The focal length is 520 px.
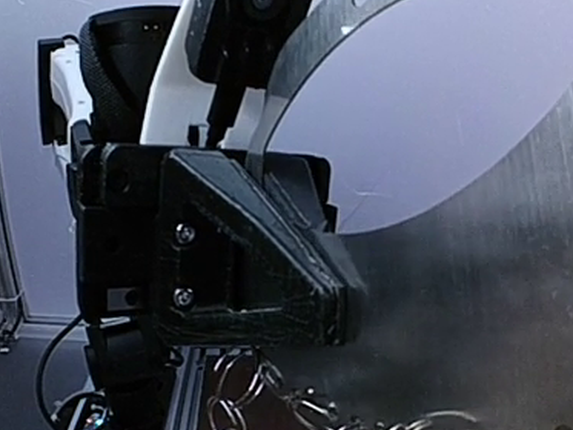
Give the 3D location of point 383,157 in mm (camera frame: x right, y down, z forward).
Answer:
(130, -78, 696)

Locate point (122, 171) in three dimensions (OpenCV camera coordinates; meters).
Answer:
(-0.053, -0.014, 0.163)

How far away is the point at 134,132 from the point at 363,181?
499 mm

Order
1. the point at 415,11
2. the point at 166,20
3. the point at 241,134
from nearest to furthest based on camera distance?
the point at 241,134, the point at 166,20, the point at 415,11

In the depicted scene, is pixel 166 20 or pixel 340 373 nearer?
pixel 340 373

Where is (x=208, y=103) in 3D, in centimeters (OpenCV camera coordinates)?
(-2.9, -4.1, 18.8)

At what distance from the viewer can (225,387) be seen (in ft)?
2.093

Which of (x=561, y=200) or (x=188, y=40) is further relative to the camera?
(x=188, y=40)

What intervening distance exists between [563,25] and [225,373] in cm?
66.5

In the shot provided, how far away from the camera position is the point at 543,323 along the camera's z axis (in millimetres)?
90

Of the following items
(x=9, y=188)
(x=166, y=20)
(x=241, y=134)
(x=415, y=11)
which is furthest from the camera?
(x=9, y=188)

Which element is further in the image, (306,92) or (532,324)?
(306,92)

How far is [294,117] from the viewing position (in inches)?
26.61

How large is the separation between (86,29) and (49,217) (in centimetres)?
53.5

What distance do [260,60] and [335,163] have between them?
0.527 meters

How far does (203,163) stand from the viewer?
158 millimetres

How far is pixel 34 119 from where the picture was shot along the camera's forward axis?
2.165 feet

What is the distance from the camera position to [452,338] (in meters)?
0.107

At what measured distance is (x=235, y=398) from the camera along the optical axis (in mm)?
620

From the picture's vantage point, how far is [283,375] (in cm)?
15.2

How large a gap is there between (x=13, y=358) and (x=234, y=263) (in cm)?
65.1

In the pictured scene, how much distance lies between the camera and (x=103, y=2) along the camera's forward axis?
611mm
